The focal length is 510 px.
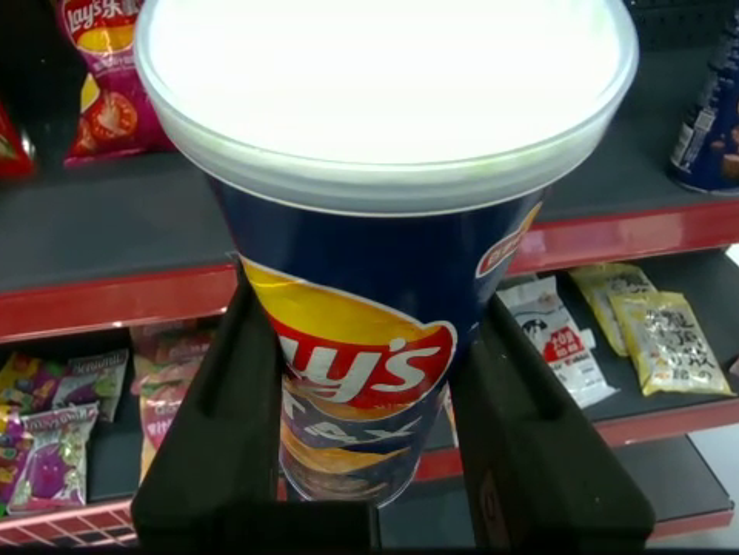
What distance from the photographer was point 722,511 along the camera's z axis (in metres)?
1.099

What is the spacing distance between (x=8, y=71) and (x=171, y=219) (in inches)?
12.10

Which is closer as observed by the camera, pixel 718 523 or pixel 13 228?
pixel 13 228

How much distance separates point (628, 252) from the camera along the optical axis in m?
0.442

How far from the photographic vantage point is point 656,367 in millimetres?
804

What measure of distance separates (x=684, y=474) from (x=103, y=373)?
3.916 ft

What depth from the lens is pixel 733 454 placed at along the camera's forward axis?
136.2 centimetres

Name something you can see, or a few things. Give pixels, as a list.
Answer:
- spare can [387, 201]

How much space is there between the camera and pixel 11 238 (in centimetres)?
39.5

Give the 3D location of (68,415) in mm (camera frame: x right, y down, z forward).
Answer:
(-435, 200, 677)

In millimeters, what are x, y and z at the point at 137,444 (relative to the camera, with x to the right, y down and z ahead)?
(-335, 243, 688)

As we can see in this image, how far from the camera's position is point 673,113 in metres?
0.549

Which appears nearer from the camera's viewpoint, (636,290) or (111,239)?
(111,239)

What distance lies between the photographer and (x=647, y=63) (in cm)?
64.3

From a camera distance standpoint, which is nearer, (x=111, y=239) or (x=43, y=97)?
(x=111, y=239)

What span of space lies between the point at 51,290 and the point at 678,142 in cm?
52.3

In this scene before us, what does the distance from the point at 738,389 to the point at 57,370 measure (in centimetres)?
107.0

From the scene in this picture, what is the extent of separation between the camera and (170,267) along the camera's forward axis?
371 mm
